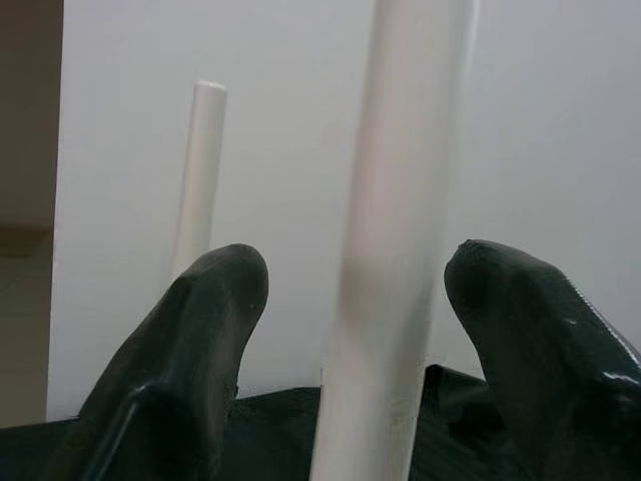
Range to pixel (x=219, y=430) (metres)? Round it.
0.07 metres

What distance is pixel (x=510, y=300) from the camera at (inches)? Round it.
3 inches

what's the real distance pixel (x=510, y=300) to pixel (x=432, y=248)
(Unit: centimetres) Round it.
3 centimetres

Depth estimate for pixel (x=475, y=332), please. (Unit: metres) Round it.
0.09 metres

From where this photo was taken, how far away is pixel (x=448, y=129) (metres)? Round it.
0.10 metres

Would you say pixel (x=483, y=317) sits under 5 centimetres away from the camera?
No

